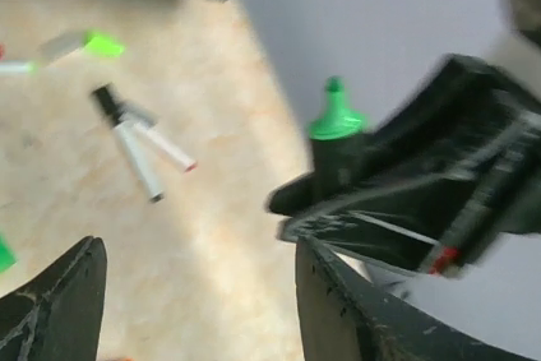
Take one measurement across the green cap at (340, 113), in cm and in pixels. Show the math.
Actual span ≈ 2.0 cm
Endpoints: (324, 107), (365, 124)
Apparent span = √((365 - 324)² + (124 - 107)²) = 44 px
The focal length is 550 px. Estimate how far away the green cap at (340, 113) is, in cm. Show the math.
Depth = focal length · actual span / apparent span = 550 · 2.0 / 44 = 25.0 cm
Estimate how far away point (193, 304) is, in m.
0.46
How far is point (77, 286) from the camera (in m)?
0.11
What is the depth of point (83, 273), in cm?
11.6
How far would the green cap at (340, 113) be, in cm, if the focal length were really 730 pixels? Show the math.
Depth = focal length · actual span / apparent span = 730 · 2.0 / 44 = 33.2 cm
